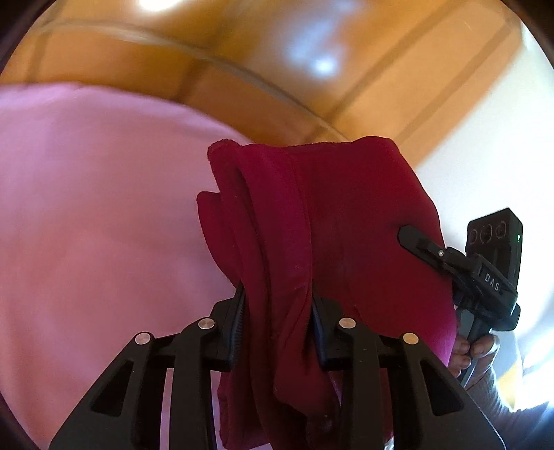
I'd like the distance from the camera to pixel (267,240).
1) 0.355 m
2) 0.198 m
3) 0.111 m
3) 0.111 m
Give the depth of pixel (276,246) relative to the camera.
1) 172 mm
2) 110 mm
2) 110 mm
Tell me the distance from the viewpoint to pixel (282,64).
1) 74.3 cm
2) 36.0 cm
2) 36.0 cm
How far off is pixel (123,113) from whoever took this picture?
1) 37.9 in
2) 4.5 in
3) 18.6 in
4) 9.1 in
4) 9.1 in
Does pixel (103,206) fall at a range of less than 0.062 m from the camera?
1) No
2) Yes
1) No
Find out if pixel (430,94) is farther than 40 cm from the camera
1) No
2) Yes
2) Yes
